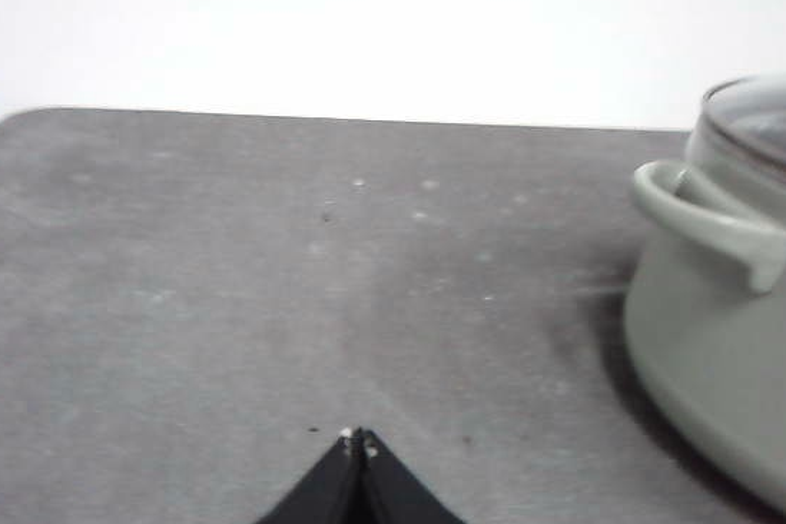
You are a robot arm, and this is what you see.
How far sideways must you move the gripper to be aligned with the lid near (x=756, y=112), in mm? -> right by 188 mm
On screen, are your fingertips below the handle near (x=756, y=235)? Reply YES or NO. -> YES
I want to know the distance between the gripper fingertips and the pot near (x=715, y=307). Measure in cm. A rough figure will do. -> 20 cm
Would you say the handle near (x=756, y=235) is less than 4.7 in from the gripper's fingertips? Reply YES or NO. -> NO
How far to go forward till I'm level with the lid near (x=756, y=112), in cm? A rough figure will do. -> 21 cm
